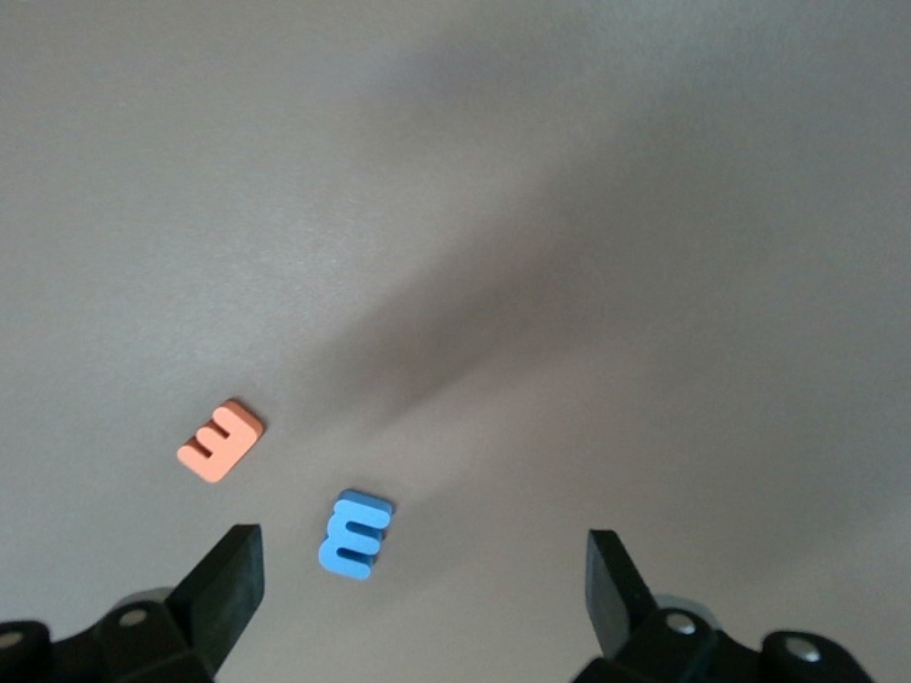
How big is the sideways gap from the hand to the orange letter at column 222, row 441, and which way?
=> left by 8.5 cm
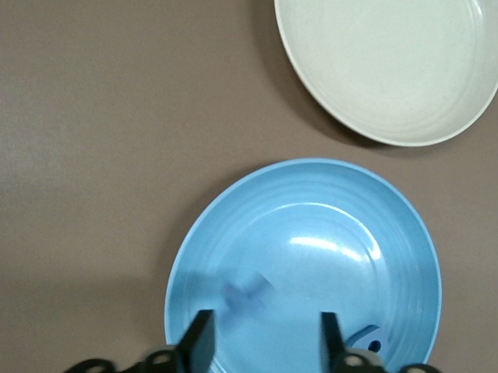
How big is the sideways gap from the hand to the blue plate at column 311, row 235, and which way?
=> right by 2.6 cm
